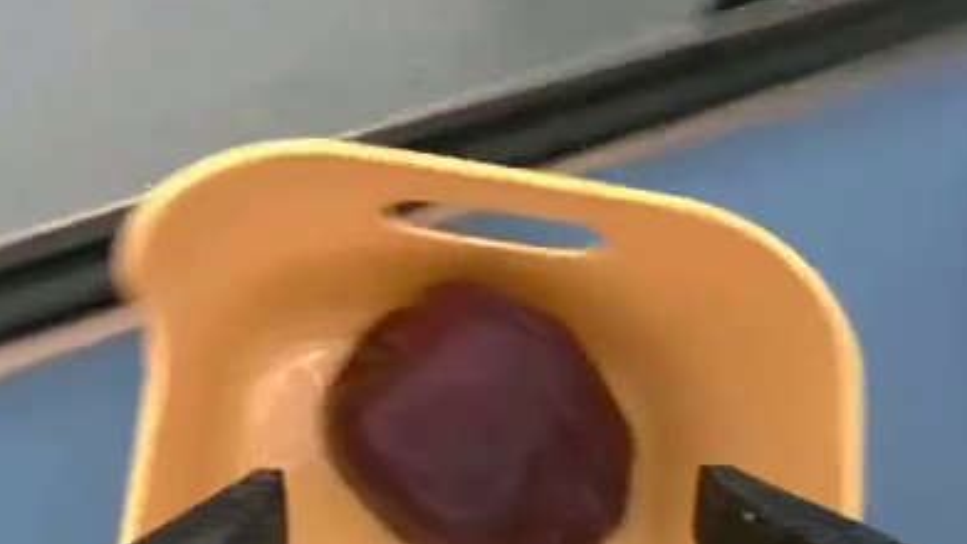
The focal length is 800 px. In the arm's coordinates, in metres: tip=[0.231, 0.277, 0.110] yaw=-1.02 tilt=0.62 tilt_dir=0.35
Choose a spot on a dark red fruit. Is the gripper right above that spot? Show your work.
Dark red fruit: at (483, 458)
Spot straight below the gripper: (438, 528)
Gap right in the image ≈ 0.009 m
Gap up in the image ≈ 0.014 m
Image right, in the arm's axes = (cos(yaw), sin(yaw)) = (cos(-1.02), sin(-1.02)) = (0.523, -0.852)
Image up, in the arm's axes = (-sin(yaw), cos(yaw)) = (0.852, 0.523)
Move = gap right × image right + gap up × image up = 0.009 × (0.523, -0.852) + 0.014 × (0.852, 0.523) = (0.017, 0.000) m
Target = tip + move = (0.231, 0.277) + (0.017, 0.000) = (0.248, 0.277) m
Distance to move = √(0.017² + 0.000²) = 0.017 m
Lined up (within 0.02 m)? 0.017 < 0.02, so yes
